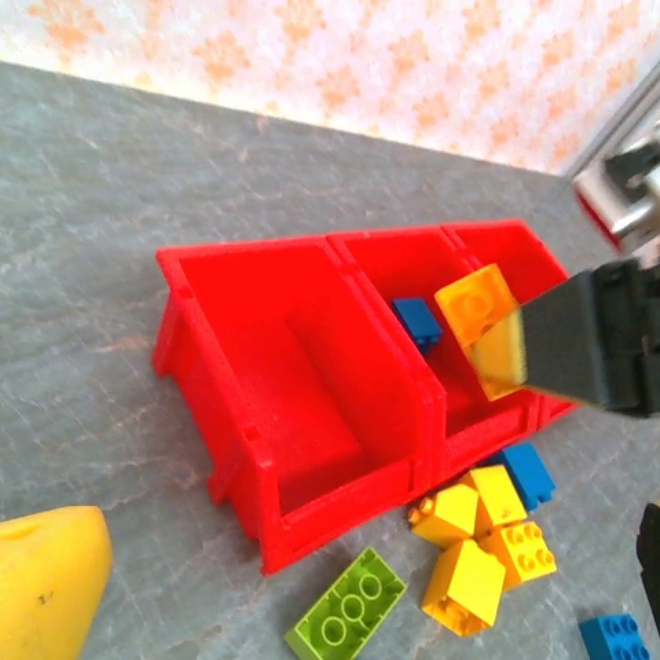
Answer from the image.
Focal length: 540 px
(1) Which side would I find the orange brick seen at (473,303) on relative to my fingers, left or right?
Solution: Right
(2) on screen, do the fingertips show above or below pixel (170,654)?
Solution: Above
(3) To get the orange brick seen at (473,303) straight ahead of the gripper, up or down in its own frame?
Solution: Down
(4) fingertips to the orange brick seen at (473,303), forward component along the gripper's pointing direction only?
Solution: 194 millimeters
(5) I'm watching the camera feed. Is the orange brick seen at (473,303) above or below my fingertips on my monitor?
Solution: Above
